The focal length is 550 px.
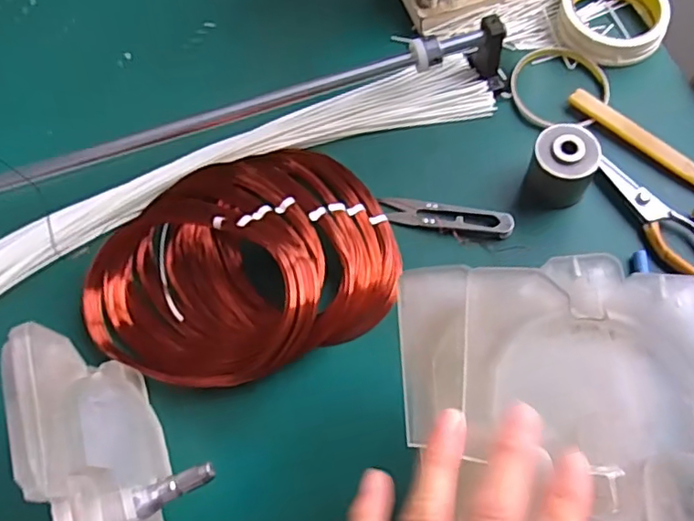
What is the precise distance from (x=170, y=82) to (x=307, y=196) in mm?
203

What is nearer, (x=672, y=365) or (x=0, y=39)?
(x=672, y=365)

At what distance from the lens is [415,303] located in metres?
0.267

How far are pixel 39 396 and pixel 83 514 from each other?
61 mm

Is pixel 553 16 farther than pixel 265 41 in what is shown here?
No

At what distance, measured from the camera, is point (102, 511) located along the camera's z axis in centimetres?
29.2

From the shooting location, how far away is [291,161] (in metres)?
0.433

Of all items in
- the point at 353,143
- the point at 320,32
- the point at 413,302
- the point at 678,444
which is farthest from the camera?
the point at 320,32

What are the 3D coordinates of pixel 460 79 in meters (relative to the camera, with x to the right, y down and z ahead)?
(0.099, -0.151, 0.473)

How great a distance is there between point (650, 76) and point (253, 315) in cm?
40.0

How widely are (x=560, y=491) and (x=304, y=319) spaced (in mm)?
228

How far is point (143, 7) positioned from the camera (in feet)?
1.870

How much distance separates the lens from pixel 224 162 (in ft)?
1.510

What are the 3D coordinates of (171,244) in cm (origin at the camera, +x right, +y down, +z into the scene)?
(-12.5, -0.9, 43.7)

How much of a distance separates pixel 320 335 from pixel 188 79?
0.288 meters

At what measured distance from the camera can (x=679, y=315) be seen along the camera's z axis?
22.7 centimetres

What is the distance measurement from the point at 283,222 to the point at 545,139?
7.83 inches

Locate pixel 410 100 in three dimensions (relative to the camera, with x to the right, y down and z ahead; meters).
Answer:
(0.056, -0.131, 0.470)

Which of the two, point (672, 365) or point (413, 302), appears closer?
point (672, 365)

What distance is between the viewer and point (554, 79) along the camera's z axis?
1.520 feet

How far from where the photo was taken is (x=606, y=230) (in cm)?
40.1

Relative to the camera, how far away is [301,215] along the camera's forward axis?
0.413m

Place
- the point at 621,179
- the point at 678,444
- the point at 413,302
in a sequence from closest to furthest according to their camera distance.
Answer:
the point at 678,444 → the point at 413,302 → the point at 621,179
